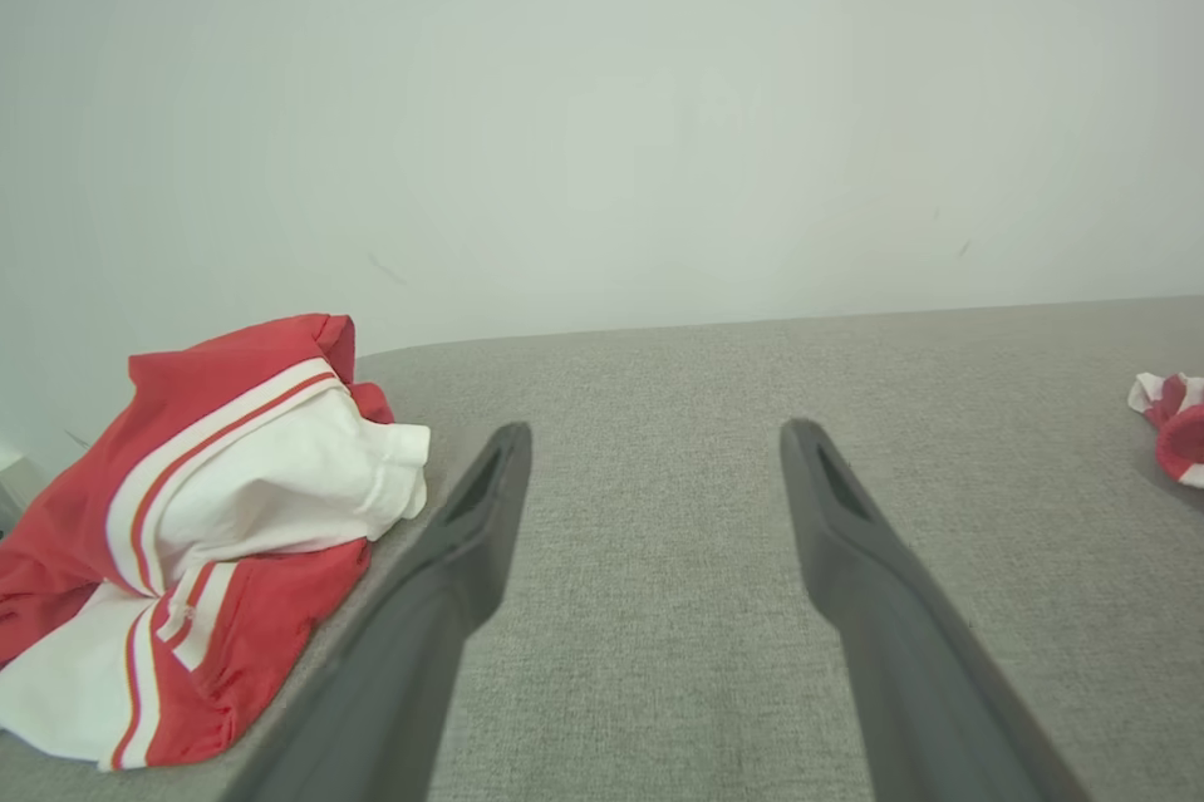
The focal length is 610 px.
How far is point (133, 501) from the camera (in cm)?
22.4
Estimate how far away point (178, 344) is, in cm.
67.8
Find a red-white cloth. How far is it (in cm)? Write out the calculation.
Pixel: (176, 564)
Opposite edges: (52, 484), (288, 669)
Size in the image = sqrt((288 - 52)^2 + (669 - 484)^2) = 300 px
Actual size: about 11.6 cm
Depth = focal length * actual size / size in the image = 610 * 11.6 / 300 = 23.6 cm
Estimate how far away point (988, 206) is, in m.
0.586
